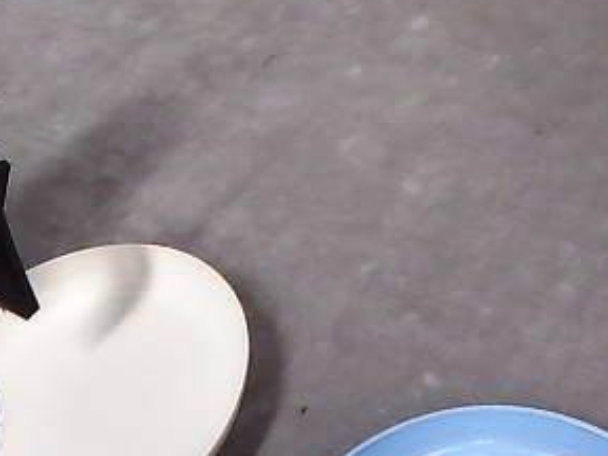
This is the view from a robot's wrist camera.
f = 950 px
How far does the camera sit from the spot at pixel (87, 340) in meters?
0.565 m
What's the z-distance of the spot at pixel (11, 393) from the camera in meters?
0.549 m
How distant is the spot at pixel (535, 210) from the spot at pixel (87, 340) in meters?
0.273 m
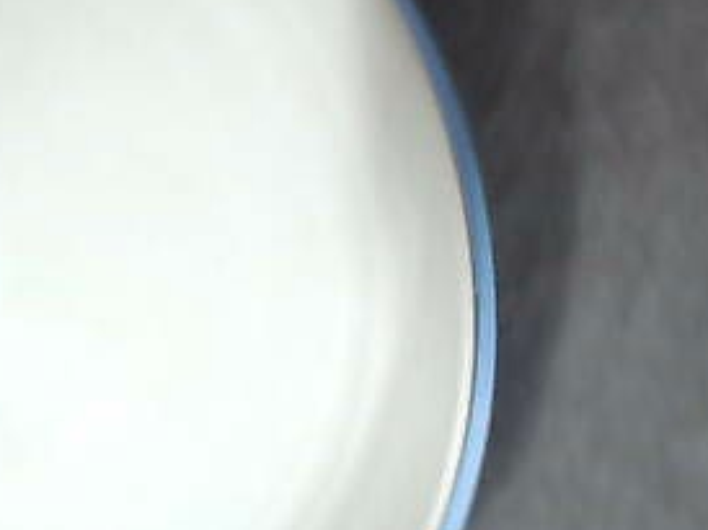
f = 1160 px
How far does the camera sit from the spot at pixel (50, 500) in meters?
0.231 m
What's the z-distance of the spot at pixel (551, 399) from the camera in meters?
0.213 m
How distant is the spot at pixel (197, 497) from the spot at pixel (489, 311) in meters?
0.075 m
